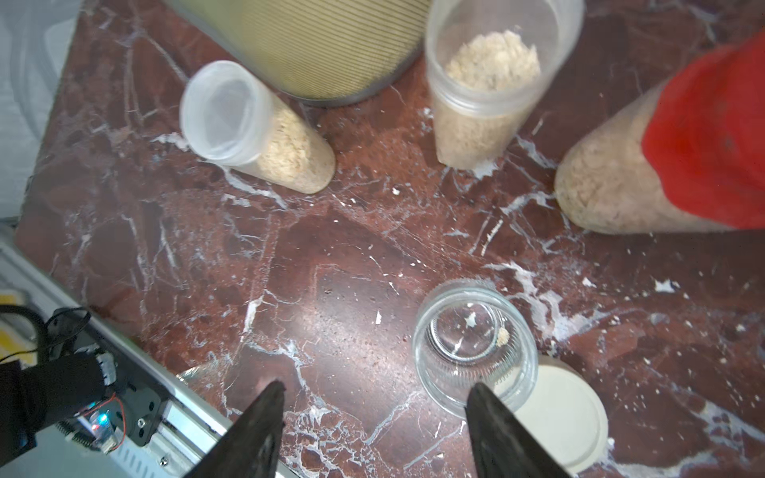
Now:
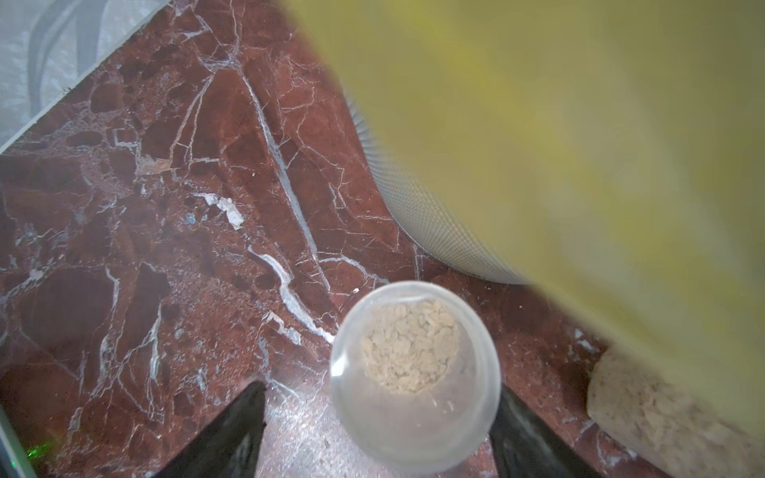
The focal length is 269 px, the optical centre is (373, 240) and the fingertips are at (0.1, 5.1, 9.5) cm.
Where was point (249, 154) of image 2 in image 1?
[175, 94]
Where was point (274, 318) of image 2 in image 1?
[228, 197]
